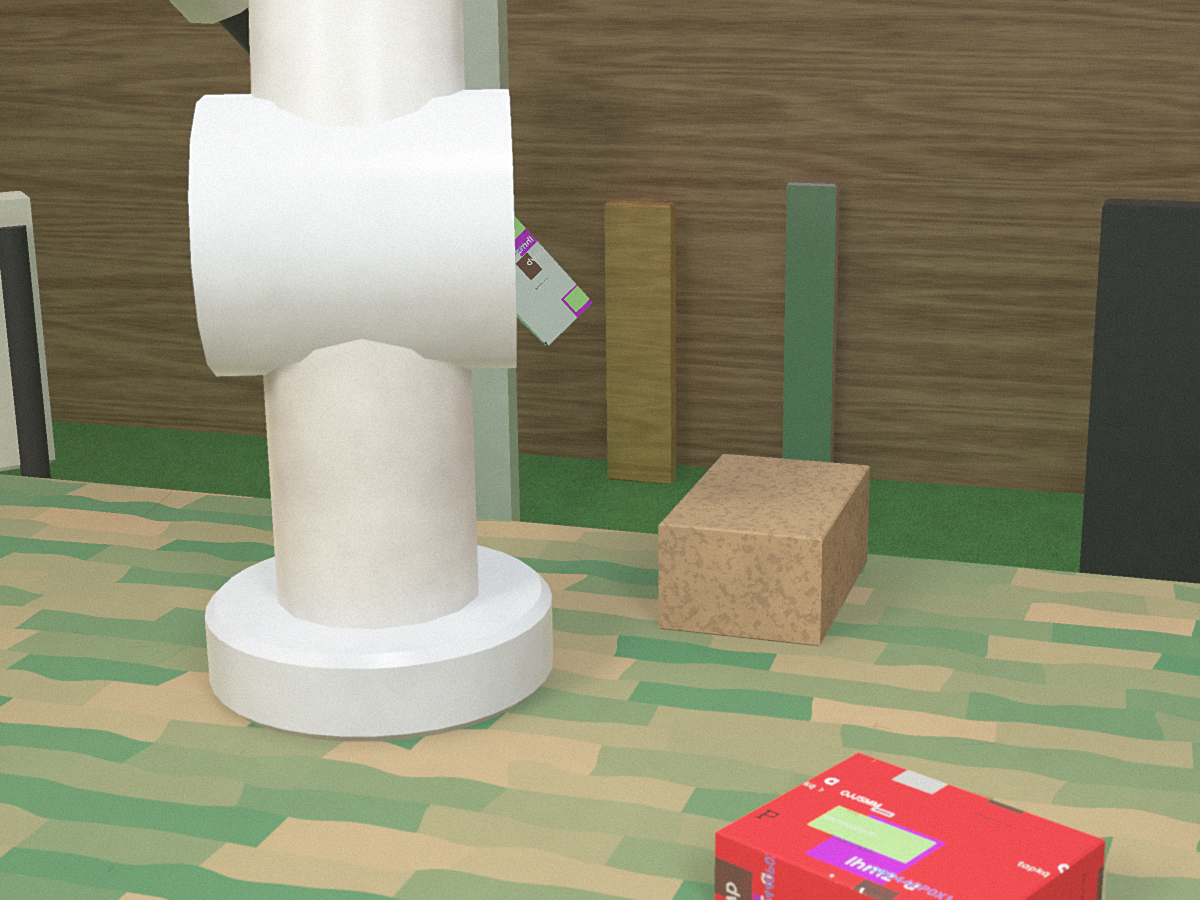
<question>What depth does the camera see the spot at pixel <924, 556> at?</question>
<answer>around 3.31 m</answer>
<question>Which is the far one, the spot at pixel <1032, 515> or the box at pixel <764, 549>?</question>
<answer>the spot at pixel <1032, 515></answer>
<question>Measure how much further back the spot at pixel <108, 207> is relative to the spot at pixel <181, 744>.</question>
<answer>around 3.31 m</answer>
